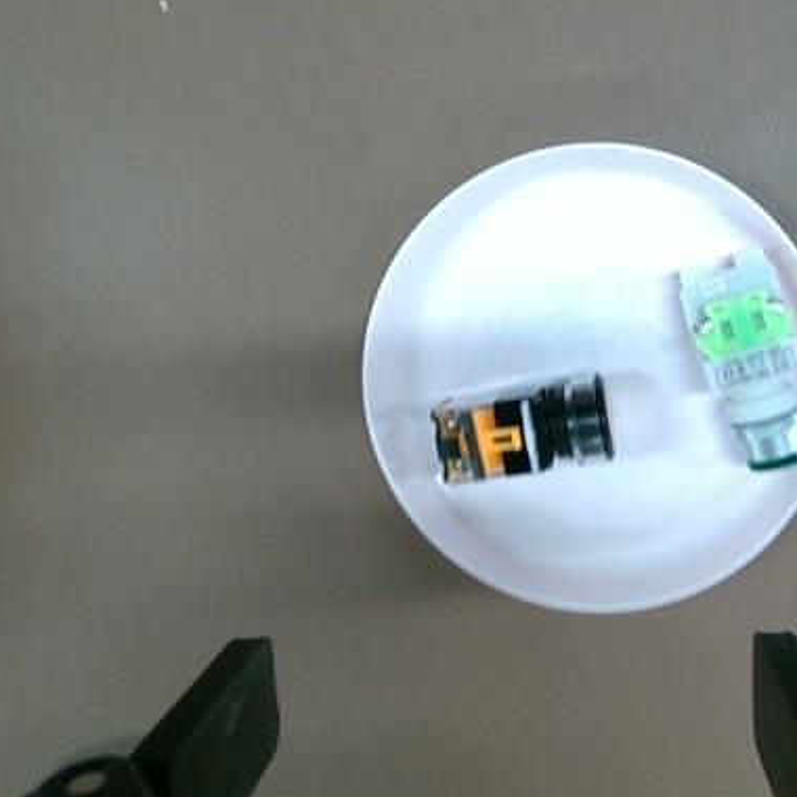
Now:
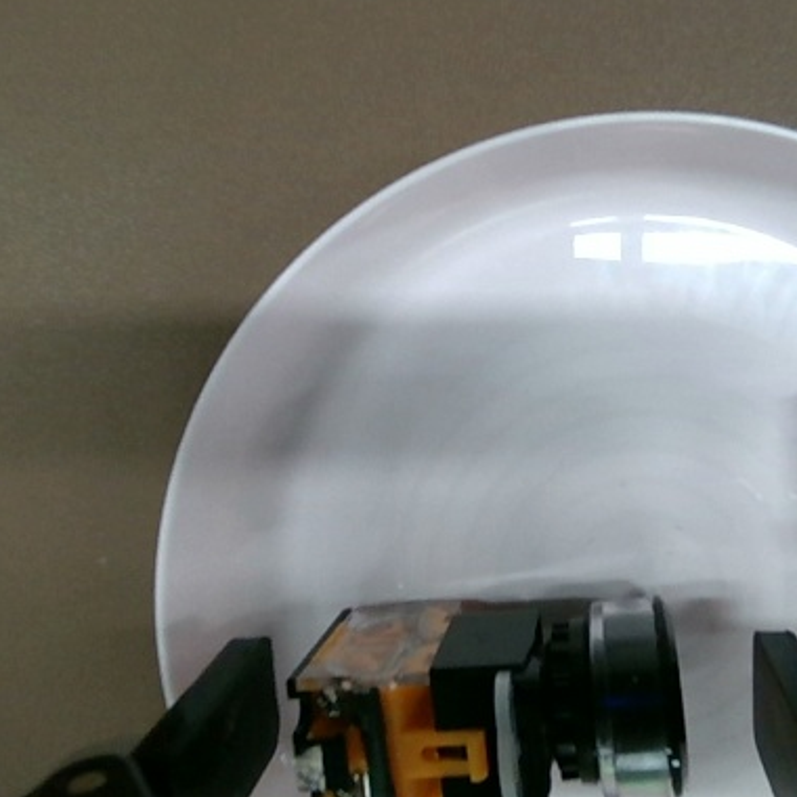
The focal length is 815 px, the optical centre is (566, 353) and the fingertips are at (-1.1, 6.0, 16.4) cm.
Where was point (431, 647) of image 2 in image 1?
[492, 397]
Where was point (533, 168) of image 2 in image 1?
[523, 175]
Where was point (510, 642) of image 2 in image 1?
[528, 391]
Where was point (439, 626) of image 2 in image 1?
[496, 394]
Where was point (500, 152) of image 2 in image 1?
[506, 169]
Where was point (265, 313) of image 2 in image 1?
[400, 258]
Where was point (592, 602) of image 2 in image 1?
[567, 380]
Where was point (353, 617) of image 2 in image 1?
[455, 396]
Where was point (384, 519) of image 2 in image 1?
[466, 353]
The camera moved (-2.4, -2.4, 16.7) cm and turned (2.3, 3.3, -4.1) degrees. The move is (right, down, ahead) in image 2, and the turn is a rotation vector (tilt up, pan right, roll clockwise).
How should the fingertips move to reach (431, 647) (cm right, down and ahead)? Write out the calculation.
In image 1: (492, 397)
Lens distortion: small
With the camera's turn undone = (492, 397) rotated by (-2.3, -3.3, 4.1) degrees = (440, 423)
Parallax in y = 423 − 647 = -224 px
Pixels from centre = 423 − 353 = 70 px
Depth = (focal length × move down − pixels from centre × move ahead) / parallax = (815 × (-2.4) − 70 × 16.7) / (-224) = (-1956 − 1169) / (-224) = -3125 / (-224) = 14.0 cm
Right of the camera = (x − centre x) × depth / focal length = (431 − 566) × 14.0 / 815 = -2.3 cm
Down from the camera = (y − centre y) × depth / focal length = (647 − 353) × 14.0 / 815 = 5.1 cm
From the fingertips = (right, down, depth) − fingertips = (-2.3, 5.1, 14.0) − (-1.1, 6.0, 16.4) = (-1.2, -0.9, -2.4) cm
If I closed now, would that point be between the fingertips? maybe
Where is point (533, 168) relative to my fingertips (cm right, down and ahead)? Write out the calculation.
In image 1: (523, 175)
Lens distortion: small
With the camera's turn undone = (523, 175) rotated by (-2.3, -3.3, 4.1) degrees = (488, 204)
Parallax in x = 488 − 533 = -45 px
Pixels from centre = 488 − 566 = -78 px
Depth = (focal length × move right − pixels from centre × move ahead) / parallax = (815 × (-2.4) − (-78) × 16.7) / (-45) = (-1956 − (-1302.6)) / (-45) = -653.4 / (-45) = 14.5 cm
Right of the camera = (x − centre x) × depth / focal length = (533 − 566) × 14.5 / 815 = -0.6 cm
Down from the camera = (y − centre y) × depth / focal length = (168 − 353) × 14.5 / 815 = -3.3 cm
From the fingertips = (right, down, depth) − fingertips = (-0.6, -3.3, 14.5) − (-1.1, 6.0, 16.4) = (0.5, -9.3, -1.9) cm
If I closed now, would that point be between the fingertips? no
